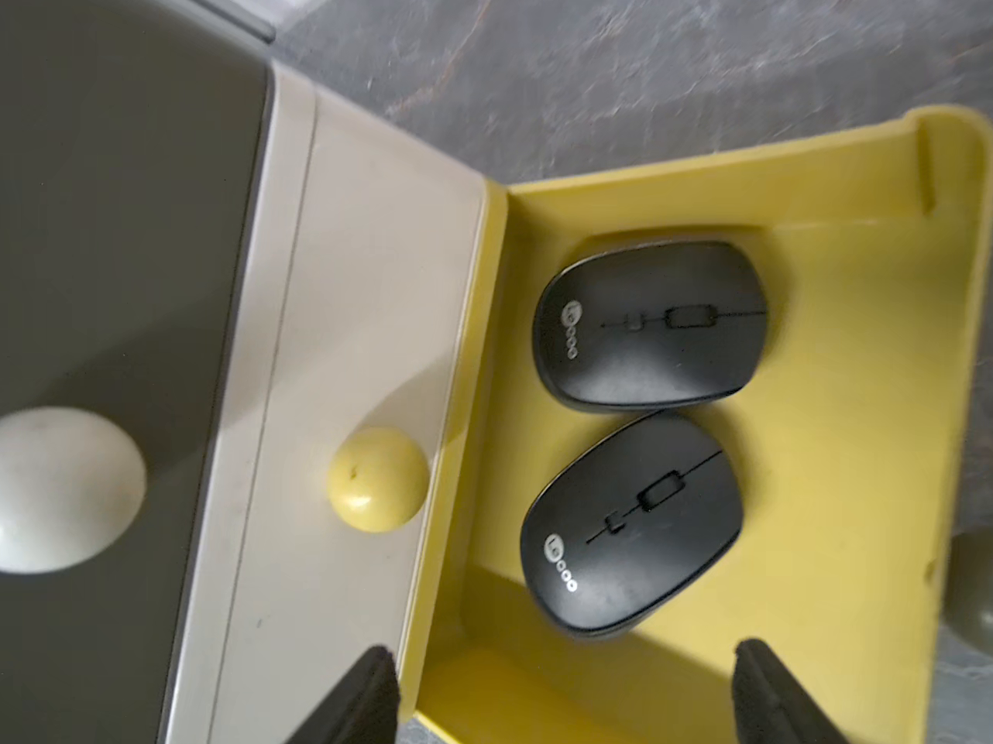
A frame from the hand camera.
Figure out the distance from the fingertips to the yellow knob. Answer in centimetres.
7.7 cm
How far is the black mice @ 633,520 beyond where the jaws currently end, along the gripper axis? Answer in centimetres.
8.1 cm
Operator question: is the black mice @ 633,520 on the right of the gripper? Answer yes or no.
yes
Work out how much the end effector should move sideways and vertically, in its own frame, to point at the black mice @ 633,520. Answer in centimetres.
right: 2.7 cm, down: 3.4 cm
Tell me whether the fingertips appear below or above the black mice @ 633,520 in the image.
below
